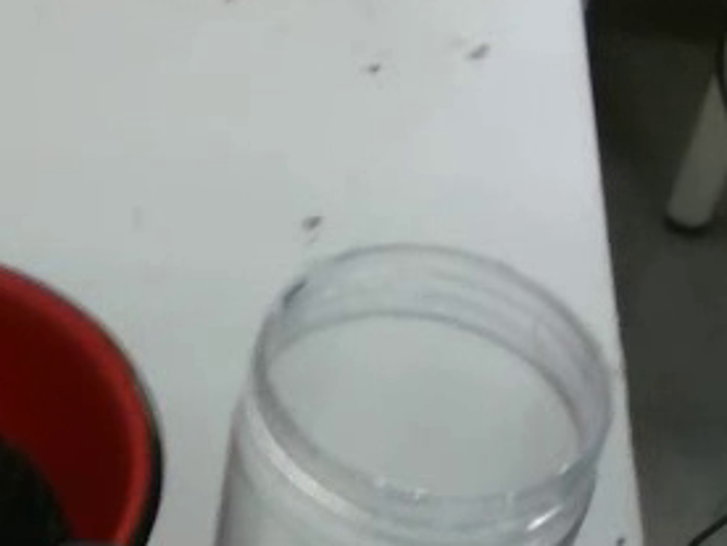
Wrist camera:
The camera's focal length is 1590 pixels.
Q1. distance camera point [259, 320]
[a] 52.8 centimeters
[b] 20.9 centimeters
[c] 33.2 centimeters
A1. a

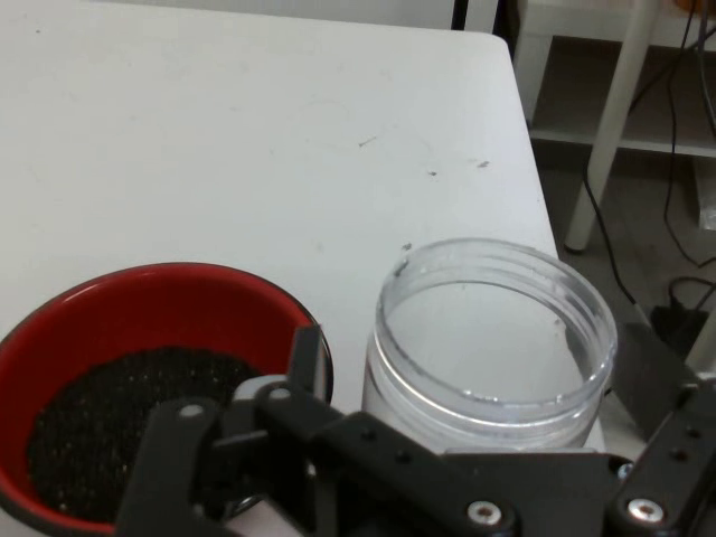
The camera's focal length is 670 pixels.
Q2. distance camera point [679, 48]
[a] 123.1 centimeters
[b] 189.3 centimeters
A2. a

